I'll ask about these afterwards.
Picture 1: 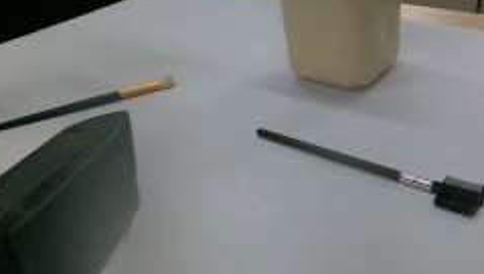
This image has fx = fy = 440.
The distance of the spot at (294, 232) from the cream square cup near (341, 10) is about 6.6 inches.
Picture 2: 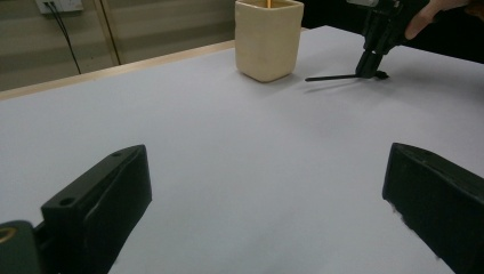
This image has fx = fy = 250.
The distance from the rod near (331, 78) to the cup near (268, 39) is 4.7 inches.
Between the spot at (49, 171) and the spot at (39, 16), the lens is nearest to the spot at (49, 171).
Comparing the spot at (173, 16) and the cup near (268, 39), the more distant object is the spot at (173, 16).
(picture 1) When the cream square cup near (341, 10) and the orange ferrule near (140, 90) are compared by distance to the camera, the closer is the cream square cup.
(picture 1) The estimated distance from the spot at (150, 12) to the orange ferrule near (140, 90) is 9.5 inches.
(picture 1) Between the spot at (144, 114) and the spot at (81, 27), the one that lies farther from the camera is the spot at (81, 27).
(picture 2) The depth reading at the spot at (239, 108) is 13.3 inches.
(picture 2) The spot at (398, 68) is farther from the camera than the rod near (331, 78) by 2.6 inches.
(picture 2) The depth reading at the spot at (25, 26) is 42.5 inches.
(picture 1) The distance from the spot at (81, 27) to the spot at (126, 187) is 22.7 inches.
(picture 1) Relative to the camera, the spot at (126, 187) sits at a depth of 3.5 inches.
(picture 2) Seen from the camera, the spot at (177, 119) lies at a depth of 12.4 inches.
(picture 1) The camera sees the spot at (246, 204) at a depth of 10.8 inches.
